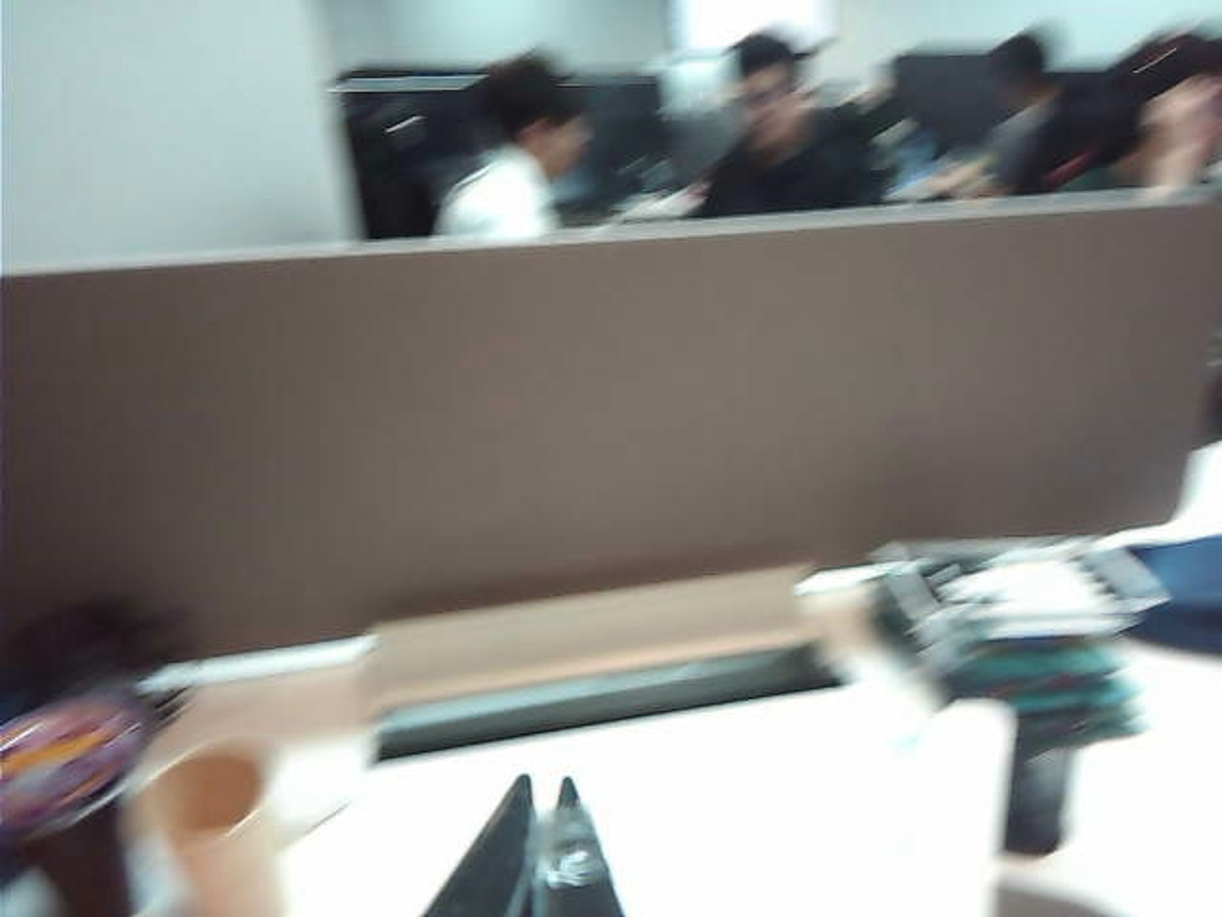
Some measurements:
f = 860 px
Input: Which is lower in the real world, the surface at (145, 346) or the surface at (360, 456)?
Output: The surface at (360, 456)
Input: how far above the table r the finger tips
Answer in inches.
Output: 14.0 in
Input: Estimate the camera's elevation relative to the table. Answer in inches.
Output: 16.8 in
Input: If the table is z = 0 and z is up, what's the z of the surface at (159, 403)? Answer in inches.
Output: 9.6 in
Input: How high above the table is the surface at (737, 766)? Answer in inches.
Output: 0.0 in
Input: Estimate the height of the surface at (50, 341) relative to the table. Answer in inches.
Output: 11.6 in
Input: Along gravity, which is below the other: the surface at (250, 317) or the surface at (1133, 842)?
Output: The surface at (1133, 842)
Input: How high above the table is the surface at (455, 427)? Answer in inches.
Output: 8.0 in
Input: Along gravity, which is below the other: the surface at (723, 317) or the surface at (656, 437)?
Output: The surface at (656, 437)
